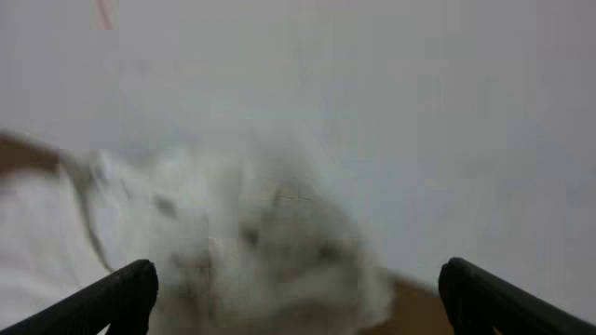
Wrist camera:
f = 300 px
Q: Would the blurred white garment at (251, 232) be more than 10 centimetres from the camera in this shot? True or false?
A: true
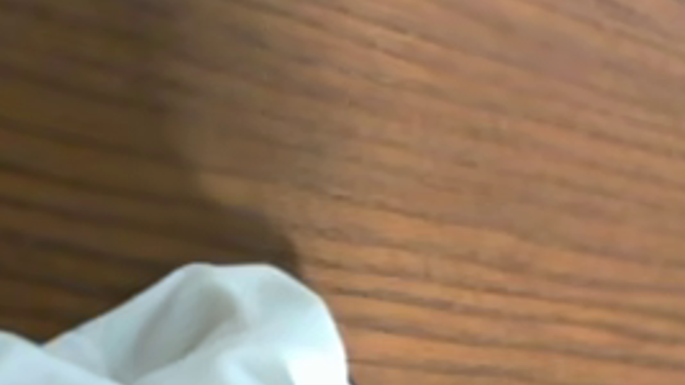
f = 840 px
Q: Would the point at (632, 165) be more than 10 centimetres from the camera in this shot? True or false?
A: true
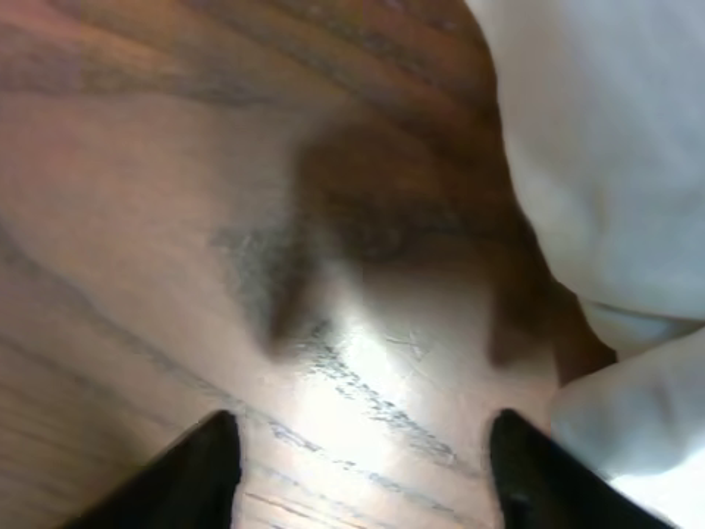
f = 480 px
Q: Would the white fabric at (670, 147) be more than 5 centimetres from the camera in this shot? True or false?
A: true
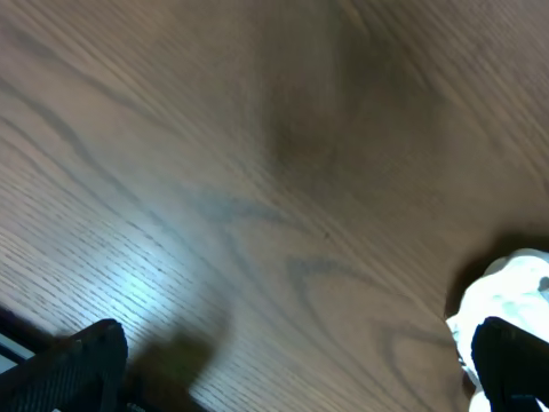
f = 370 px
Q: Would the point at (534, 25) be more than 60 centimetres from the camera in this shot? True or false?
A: false
